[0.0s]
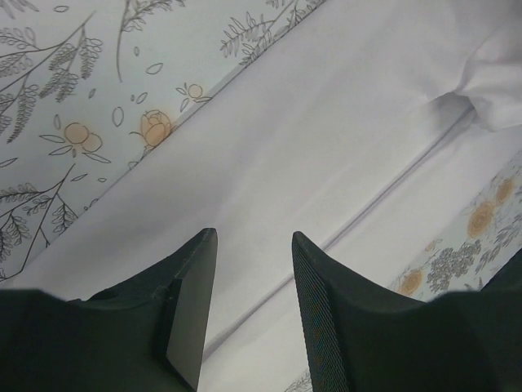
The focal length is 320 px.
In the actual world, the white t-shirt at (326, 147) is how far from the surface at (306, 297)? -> 144 mm.
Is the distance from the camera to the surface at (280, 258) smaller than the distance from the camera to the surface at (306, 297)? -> Nope.
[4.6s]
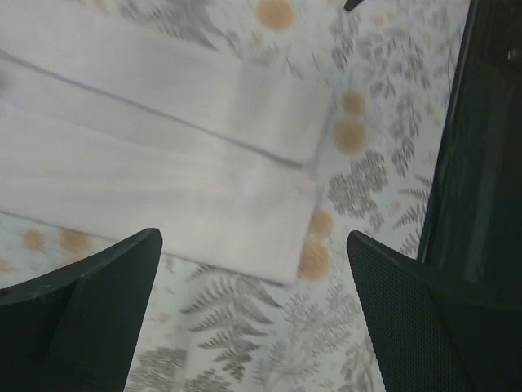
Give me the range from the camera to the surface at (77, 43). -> 343 mm.
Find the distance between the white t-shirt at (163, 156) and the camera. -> 335 mm.
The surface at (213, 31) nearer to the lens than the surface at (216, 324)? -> Nope.
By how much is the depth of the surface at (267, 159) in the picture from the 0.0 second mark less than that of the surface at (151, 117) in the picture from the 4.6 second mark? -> 134 mm.
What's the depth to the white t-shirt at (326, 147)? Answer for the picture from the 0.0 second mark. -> 223 mm.
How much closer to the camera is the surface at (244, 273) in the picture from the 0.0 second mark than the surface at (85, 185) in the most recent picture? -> 92 mm.
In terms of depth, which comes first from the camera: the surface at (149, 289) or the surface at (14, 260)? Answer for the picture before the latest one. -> The surface at (149, 289).
